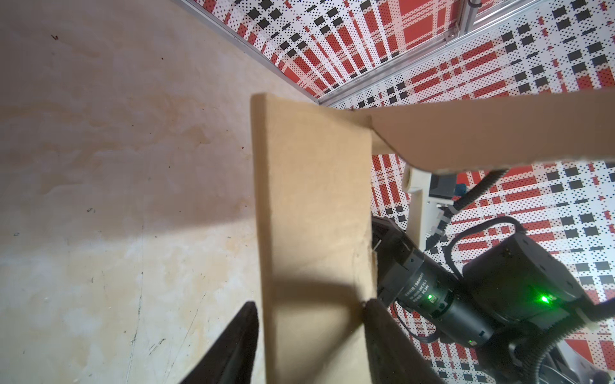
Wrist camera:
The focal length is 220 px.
Tell me if point (400, 346) is beyond 3 cm from the camera. -> yes
Of the two, point (188, 157) and point (399, 60), which one is farther back? -> point (399, 60)
What's the distance between point (566, 191) and point (451, 350)? Use cm. -> 52.2 cm
depth of point (190, 120)
Use cm. -> 30.2 cm
